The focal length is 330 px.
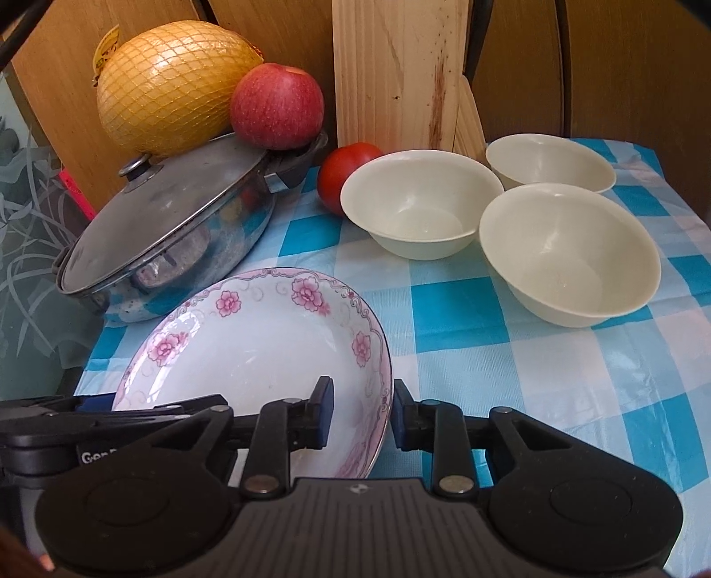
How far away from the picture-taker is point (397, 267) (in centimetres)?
24.1

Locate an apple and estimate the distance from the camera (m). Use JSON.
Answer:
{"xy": [278, 105], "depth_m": 0.213}

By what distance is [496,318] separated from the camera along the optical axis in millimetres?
191

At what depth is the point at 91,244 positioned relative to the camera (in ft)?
0.724

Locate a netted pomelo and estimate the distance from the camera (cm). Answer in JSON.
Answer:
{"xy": [173, 85], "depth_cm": 19.5}

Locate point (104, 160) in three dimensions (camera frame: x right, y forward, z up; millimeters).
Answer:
(-406, 373, 237)

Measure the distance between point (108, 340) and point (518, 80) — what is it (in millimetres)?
534

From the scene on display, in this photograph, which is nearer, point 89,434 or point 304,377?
point 89,434

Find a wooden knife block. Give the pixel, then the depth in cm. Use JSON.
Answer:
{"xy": [396, 76], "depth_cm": 22.9}

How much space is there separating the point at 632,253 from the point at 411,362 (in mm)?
157

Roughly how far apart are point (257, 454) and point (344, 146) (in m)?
0.271

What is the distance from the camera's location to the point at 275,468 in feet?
0.202

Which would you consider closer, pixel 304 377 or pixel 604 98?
pixel 304 377

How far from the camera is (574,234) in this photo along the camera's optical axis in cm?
18.5

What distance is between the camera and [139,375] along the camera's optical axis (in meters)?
0.173

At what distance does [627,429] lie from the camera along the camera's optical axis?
12.3 cm

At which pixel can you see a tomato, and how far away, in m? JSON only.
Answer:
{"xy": [347, 171], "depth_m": 0.258}

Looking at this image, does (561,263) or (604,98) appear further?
(604,98)

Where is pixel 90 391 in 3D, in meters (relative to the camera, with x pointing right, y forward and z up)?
(-0.257, 0.234, -0.079)

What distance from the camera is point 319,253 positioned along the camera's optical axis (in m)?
0.274

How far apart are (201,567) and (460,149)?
1.047 ft

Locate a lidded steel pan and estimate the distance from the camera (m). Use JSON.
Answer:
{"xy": [169, 222], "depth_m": 0.202}
